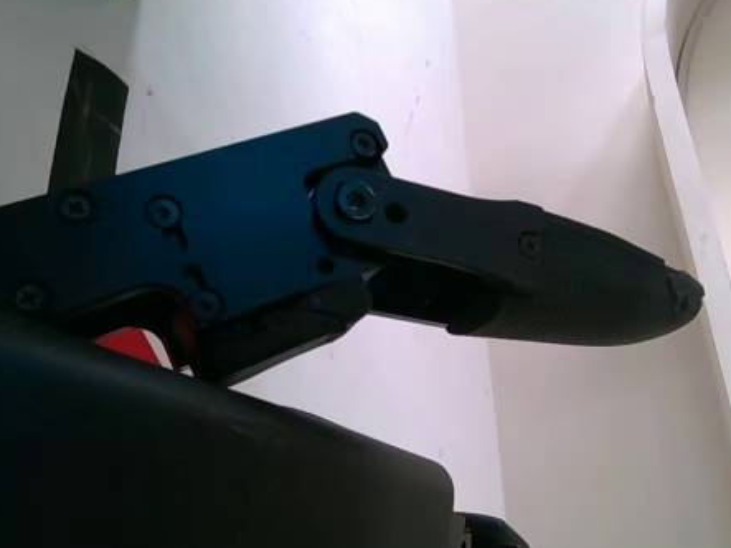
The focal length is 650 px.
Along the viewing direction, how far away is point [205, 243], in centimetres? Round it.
8 cm
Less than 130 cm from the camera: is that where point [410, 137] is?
Yes
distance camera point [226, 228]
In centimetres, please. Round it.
8 cm
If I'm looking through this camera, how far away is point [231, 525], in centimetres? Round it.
6 cm
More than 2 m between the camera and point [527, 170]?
No
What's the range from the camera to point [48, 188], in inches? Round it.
10 in
